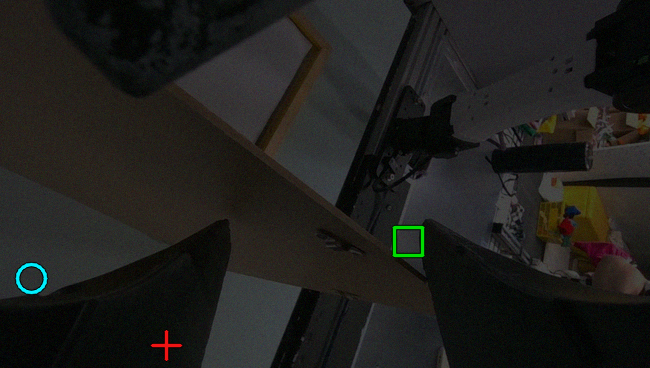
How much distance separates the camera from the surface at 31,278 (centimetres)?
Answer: Approximately 28.0 centimetres.
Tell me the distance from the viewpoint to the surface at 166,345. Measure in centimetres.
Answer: Approximately 9.0 centimetres.
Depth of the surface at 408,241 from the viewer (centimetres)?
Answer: Approximately 63.2 centimetres.
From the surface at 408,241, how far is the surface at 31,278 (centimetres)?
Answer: Approximately 54.0 centimetres.
